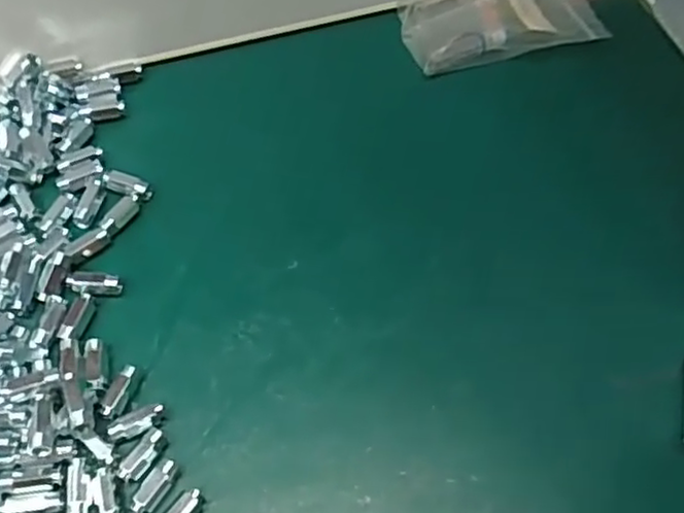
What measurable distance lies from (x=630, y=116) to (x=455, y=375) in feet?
0.636

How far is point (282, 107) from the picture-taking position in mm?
450

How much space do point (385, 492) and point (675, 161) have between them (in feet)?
0.795

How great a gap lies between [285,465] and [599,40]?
0.331 meters

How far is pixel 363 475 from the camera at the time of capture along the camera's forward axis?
1.072 ft

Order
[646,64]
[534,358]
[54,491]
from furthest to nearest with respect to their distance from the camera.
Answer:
[646,64] → [534,358] → [54,491]

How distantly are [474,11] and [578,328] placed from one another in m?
0.230

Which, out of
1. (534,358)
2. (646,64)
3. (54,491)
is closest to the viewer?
(54,491)

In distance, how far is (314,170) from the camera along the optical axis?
16.65 inches

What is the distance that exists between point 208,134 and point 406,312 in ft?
0.542

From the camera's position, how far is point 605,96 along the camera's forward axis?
44.9 centimetres

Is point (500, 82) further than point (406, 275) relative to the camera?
Yes

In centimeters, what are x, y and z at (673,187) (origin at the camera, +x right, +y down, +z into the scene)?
(17.5, -3.6, 40.2)

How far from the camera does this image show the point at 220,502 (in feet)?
1.032

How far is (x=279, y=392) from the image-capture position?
34.4cm

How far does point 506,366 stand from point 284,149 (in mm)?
179

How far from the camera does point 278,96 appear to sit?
456mm

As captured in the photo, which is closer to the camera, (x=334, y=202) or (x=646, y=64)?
(x=334, y=202)

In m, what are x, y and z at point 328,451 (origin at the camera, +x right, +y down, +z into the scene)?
(-0.007, 0.092, 0.331)

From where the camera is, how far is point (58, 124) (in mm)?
416

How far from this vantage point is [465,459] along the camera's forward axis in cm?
33.5

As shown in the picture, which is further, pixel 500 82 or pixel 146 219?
pixel 500 82

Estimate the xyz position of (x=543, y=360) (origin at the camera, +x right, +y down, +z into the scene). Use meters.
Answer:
(0.100, 0.052, 0.364)
